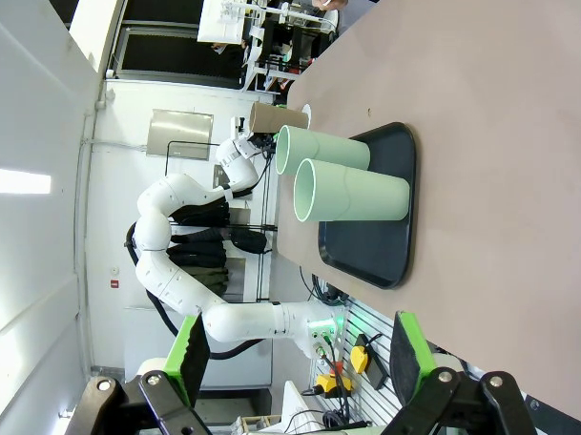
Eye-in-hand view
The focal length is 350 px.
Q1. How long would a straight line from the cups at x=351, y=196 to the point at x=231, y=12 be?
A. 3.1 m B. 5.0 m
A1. A.

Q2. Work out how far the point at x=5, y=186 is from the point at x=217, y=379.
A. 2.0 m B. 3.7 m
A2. B.

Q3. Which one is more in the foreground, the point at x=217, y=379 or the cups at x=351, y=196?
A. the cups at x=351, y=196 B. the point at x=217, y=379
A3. A.

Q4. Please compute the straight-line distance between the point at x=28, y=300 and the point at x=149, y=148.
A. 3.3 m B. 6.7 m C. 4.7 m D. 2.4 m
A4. D.

